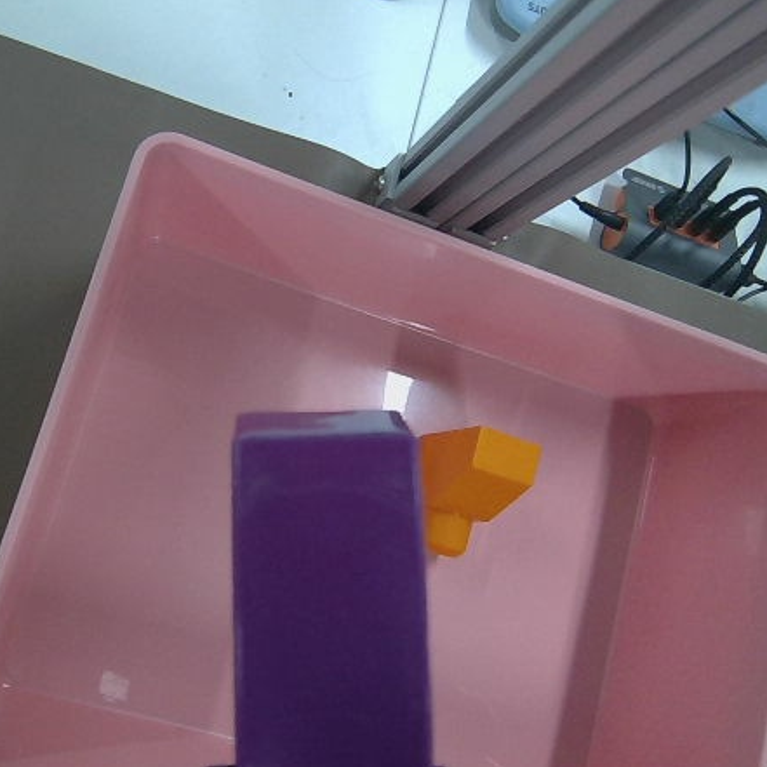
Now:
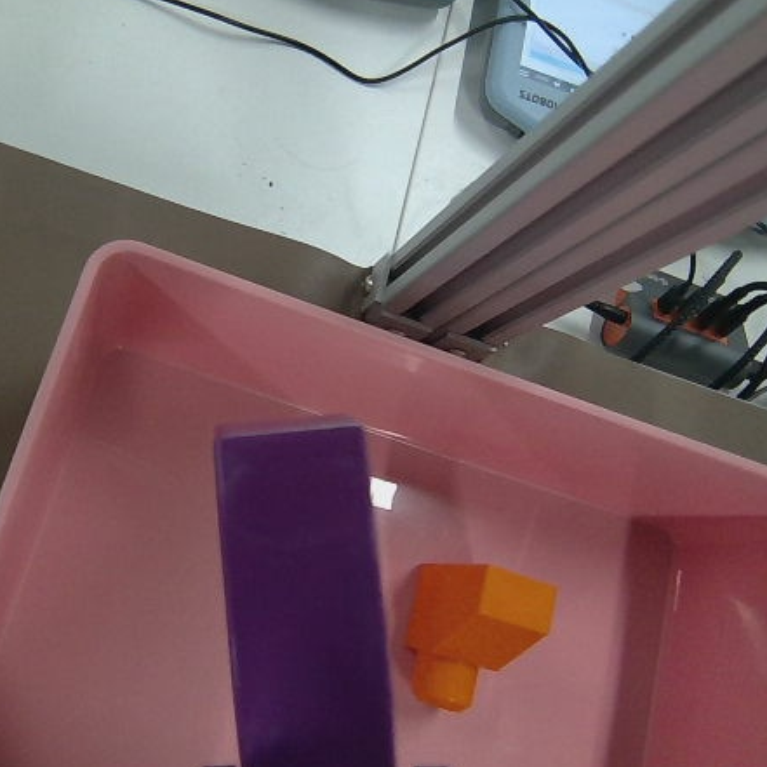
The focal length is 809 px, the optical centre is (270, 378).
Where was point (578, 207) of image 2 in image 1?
[568, 103]
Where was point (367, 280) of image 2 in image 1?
[380, 180]
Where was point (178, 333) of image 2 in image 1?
[212, 223]
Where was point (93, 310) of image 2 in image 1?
[141, 198]
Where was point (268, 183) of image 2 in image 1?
[288, 93]
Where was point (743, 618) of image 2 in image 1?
[709, 481]
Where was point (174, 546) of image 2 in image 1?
[209, 415]
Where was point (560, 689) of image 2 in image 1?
[546, 545]
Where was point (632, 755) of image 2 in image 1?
[607, 602]
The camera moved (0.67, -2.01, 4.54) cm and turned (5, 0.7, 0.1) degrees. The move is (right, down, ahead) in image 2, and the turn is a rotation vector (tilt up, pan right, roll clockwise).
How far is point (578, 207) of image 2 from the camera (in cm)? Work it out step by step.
Same point in image 1: (568, 103)
Lens distortion: small
With the camera's turn undone = (568, 103) rotated by (-5, -0.7, -0.1) degrees = (549, 180)
Parallax in x = 549 − 578 = -29 px
Pixels from centre = 549 − 270 = 279 px
Depth = (focal length × move right − pixels from centre × move ahead) / parallax = (809 × 0.67 − 279 × 4.54) / (-29) = (542.03 − 1266.66) / (-29) = -724.63 / (-29) = 25.0 cm
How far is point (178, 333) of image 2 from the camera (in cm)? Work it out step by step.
Same point in image 1: (212, 223)
Lens distortion: small
With the camera's turn undone = (212, 223) rotated by (-5, -0.7, -0.1) degrees = (203, 295)
Parallax in y = 295 − 333 = -38 px
Pixels from centre = 295 − 378 = -83 px
Depth = (focal length × move down − pixels from centre × move ahead) / parallax = (809 × (-2.01) − (-83) × 4.54) / (-38) = (-1626.09 − (-376.82)) / (-38) = -1249.27 / (-38) = 32.9 cm
